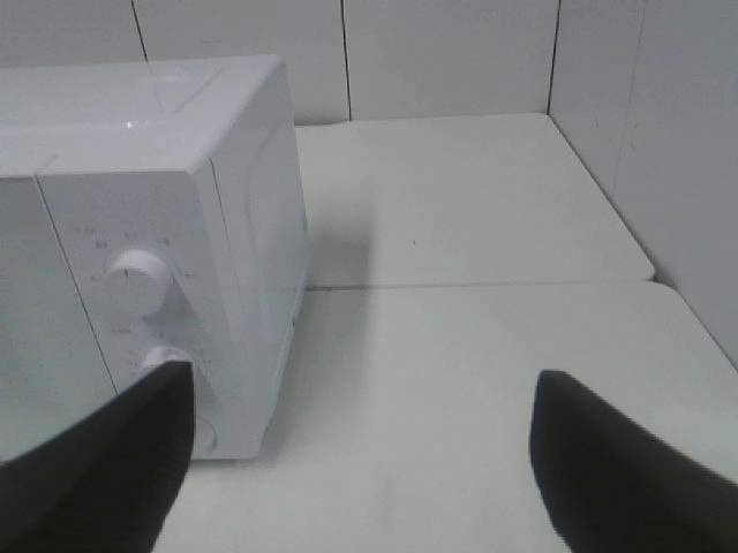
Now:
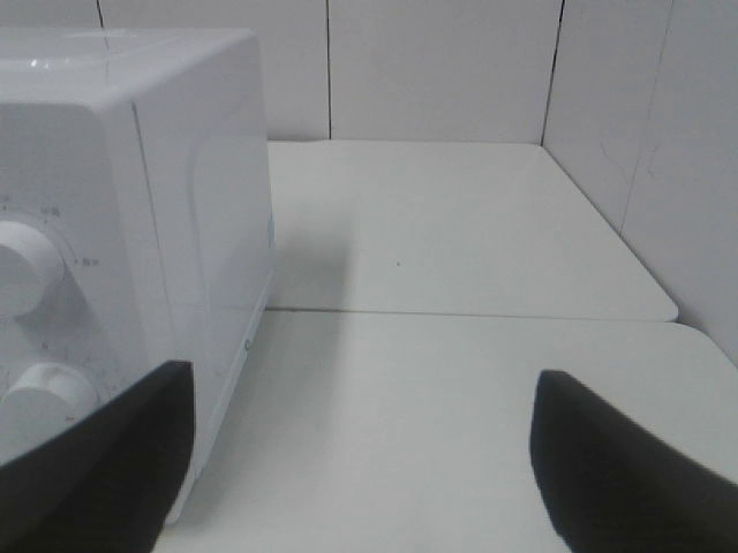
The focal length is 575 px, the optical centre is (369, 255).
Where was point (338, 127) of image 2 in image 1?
[357, 108]
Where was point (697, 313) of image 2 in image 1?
[674, 272]
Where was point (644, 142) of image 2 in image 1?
[630, 119]
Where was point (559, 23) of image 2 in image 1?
[557, 1]
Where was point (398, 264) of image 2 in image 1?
[415, 241]
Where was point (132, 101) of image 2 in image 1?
[209, 159]
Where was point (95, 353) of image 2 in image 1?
[195, 337]
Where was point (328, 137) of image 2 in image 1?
[348, 119]
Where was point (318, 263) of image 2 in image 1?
[346, 244]
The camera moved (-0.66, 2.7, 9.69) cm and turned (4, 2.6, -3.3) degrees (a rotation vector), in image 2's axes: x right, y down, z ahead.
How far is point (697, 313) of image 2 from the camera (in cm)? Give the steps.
Match in image 1: (674, 272)
Lens distortion: small
Corrected for the turn = (674, 272) rotated by (-4, -2.6, 3.3) degrees = (640, 328)
Shift in x = 640 - 697 = -57 px
Pixels from centre = 640 - 369 = 271 px
Depth = (focal length * move right - pixels from centre * move ahead) / shift = (575 * (-0.66) - 271 * 9.69) / (-57) = (-379.5 - 2625.99) / (-57) = -3005.49 / (-57) = 52.7 cm
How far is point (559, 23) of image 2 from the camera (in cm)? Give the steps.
Match in image 1: (557, 1)
Lens distortion: small
Corrected for the turn = (557, 1) rotated by (-4, -2.6, 3.3) degrees = (536, 61)
Shift in y = 61 - 23 = 38 px
Pixels from centre = 61 - 255 = -194 px
Depth = (focal length * move down - pixels from centre * move ahead) / shift = (575 * 2.7 - (-194) * 9.69) / 38 = (1552.5 - (-1879.86)) / 38 = 3432.36 / 38 = 90.3 cm
